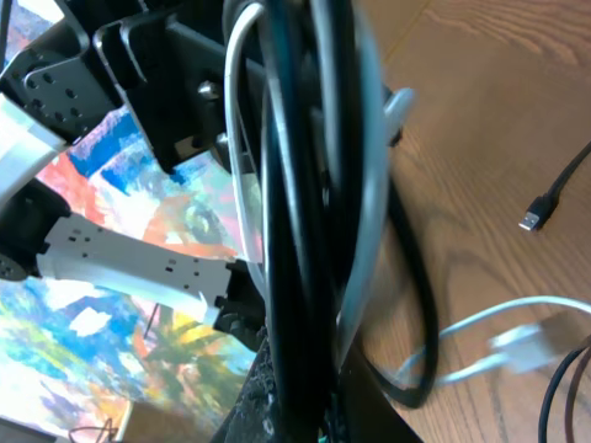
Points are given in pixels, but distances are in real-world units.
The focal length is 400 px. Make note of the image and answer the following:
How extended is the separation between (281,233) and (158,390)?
5.370ft

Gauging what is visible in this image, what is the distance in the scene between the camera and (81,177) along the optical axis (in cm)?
102.6

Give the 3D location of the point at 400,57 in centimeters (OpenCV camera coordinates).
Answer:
(21.2, -33.1, 79.9)

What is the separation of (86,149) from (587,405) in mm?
1062

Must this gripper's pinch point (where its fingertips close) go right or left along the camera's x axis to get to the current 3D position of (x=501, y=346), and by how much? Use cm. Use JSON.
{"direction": "right", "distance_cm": 16.6}

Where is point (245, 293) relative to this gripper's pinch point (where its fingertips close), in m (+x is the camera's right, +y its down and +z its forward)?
(-0.059, 0.050, 0.377)

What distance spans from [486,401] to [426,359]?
0.08 meters

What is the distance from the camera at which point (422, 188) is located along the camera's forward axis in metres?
0.52

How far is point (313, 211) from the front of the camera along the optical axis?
0.07m

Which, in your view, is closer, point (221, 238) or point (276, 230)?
point (276, 230)

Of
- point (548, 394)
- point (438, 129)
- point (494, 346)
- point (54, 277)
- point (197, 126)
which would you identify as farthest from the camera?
point (438, 129)

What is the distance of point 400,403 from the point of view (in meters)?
0.39

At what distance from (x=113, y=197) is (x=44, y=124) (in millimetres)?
860

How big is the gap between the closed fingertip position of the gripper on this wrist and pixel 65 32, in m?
0.24

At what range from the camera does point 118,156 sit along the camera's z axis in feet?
3.29

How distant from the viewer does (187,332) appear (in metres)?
1.35

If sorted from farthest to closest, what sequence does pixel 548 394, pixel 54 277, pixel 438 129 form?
pixel 438 129 > pixel 54 277 > pixel 548 394

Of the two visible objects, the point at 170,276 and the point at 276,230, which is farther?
the point at 170,276

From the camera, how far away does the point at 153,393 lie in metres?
1.50

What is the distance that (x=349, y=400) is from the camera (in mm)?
66

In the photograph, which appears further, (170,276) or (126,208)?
(126,208)

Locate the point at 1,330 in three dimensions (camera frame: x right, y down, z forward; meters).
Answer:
(-0.965, 0.358, 1.308)

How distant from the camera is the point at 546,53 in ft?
1.42

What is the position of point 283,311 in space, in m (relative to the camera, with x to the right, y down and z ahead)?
(-0.002, 0.016, 0.071)

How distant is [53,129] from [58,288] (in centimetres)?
115.5

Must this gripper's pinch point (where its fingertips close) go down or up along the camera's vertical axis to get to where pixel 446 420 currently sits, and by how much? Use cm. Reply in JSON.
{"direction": "down", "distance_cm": 13.3}

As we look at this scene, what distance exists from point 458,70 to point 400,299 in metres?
0.35
